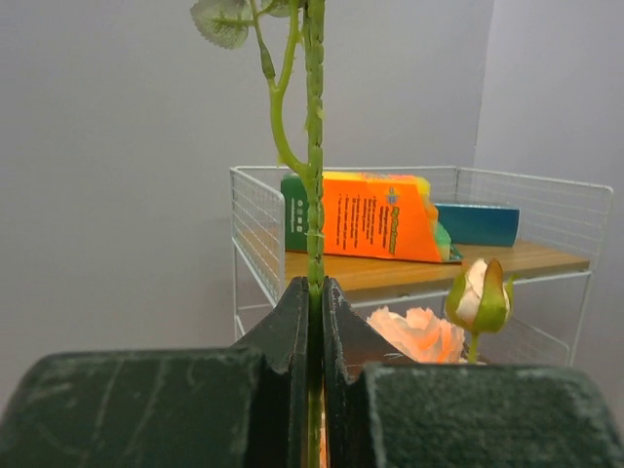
How far is pixel (x=80, y=302) from me, looking through this camera (millimetres)? Answer: Approx. 418 millimeters
how far pixel (x=295, y=282) from pixel (x=393, y=222)
Report lengths in millimetres. Answer: Approx. 200 millimeters
Along the viewing direction, how far away is pixel (x=295, y=282) (millimetres)? Answer: Approx. 138 millimeters
Give the depth of pixel (x=331, y=345) relative to the camera. Report lengths in millimetres. Answer: Approx. 83 millimeters
